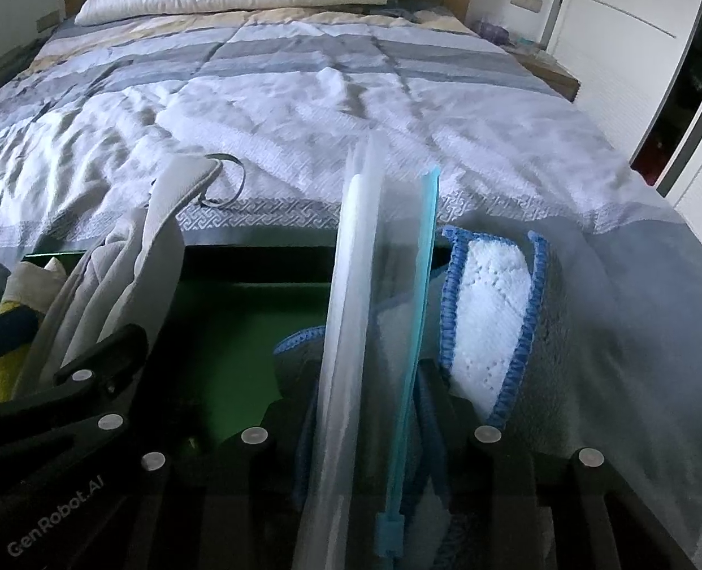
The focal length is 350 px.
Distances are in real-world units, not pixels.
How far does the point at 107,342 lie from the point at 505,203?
0.919 feet

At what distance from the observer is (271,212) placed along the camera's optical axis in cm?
24.0

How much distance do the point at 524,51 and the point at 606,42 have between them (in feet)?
1.242

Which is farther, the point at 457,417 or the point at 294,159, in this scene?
the point at 294,159

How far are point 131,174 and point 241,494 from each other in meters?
0.307

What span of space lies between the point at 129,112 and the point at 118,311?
0.366m

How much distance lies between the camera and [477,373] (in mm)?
98

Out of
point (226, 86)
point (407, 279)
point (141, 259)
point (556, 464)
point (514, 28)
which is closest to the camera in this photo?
point (556, 464)

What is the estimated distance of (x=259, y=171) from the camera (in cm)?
26.6

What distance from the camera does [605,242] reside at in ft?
0.855

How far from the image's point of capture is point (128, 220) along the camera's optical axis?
15.6 centimetres

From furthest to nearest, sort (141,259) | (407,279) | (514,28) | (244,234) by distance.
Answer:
(514,28)
(244,234)
(141,259)
(407,279)

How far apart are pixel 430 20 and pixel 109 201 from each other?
1019 mm

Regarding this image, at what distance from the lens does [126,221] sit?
156mm

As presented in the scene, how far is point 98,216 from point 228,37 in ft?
2.039

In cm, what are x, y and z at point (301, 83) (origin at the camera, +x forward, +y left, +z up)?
(39.5, 6.6, 25.6)

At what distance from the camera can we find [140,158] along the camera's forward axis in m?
0.278

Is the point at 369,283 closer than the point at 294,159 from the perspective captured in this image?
Yes

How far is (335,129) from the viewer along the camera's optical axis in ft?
1.020

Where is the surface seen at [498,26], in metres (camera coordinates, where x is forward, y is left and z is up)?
(1.136, -0.624, 1.135)

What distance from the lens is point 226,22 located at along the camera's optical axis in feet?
2.337

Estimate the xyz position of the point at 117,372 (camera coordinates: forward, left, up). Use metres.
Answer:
(0.102, 0.083, -0.031)
